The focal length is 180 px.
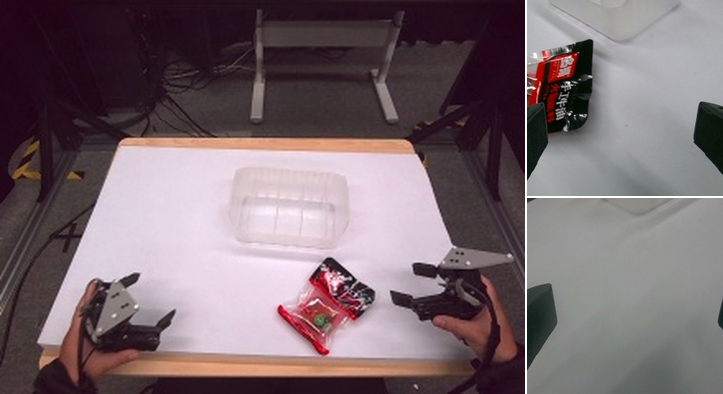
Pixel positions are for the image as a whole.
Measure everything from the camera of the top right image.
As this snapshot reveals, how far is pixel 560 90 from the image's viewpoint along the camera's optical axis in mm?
174

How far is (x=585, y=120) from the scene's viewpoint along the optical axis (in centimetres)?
16.2

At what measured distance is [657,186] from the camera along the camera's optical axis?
0.139 metres

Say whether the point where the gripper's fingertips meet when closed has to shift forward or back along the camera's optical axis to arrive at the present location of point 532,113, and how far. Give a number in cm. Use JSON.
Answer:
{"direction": "back", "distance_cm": 3.6}

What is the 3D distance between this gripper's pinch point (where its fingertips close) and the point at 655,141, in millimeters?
64

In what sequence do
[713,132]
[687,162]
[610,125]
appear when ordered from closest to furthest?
1. [713,132]
2. [687,162]
3. [610,125]

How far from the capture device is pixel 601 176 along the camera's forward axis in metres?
0.145

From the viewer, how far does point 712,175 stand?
0.464ft

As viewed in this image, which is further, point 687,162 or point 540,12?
point 540,12

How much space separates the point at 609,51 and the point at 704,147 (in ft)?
0.570

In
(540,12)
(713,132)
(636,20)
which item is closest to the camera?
(713,132)

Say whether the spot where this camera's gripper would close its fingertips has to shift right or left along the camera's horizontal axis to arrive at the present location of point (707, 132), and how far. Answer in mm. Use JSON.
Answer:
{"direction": "right", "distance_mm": 43}

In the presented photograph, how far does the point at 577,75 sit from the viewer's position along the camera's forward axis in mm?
181

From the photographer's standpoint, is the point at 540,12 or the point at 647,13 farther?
the point at 540,12

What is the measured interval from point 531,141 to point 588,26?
232 millimetres

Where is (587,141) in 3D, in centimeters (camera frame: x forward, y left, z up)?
(16.4, 3.5, -4.1)

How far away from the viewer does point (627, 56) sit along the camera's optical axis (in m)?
0.222

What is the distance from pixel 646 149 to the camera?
0.511 ft

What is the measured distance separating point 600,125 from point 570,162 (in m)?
0.043

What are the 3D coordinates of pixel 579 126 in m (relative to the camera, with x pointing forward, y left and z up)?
(0.158, 0.042, -0.026)

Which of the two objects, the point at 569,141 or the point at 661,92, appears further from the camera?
the point at 661,92

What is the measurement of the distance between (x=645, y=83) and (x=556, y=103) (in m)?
0.095

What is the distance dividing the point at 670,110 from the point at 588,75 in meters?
0.089

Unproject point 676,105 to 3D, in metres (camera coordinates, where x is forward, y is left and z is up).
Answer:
(0.178, -0.049, -0.007)

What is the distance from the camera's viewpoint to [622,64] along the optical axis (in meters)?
0.216

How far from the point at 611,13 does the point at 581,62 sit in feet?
0.208

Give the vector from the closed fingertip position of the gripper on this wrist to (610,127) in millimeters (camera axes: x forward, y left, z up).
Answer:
(57, 11, -22)
